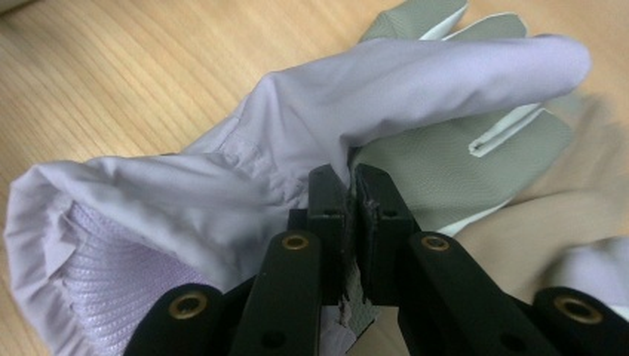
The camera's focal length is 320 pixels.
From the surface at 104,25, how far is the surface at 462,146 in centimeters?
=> 20.5
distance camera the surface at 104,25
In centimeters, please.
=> 18.0
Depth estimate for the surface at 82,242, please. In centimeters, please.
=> 11.9
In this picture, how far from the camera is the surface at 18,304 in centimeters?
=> 11.0
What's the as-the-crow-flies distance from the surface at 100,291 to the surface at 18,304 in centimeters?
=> 2.3
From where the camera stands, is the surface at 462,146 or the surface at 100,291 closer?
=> surface at 100,291
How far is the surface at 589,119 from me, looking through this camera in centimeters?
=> 18.4
